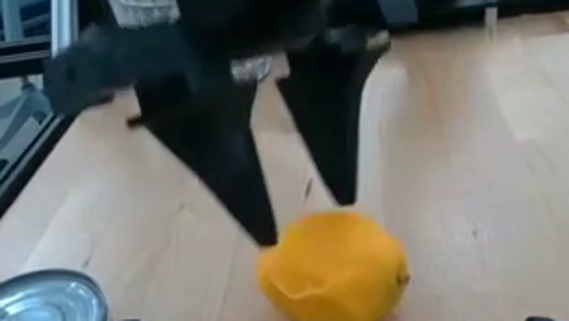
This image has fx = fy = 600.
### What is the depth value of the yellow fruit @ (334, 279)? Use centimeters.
~28.3 centimeters

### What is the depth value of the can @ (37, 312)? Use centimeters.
~30.1 centimeters

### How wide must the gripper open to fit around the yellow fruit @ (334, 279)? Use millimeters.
~64 millimeters

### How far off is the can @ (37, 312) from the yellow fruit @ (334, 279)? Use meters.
~0.149 meters

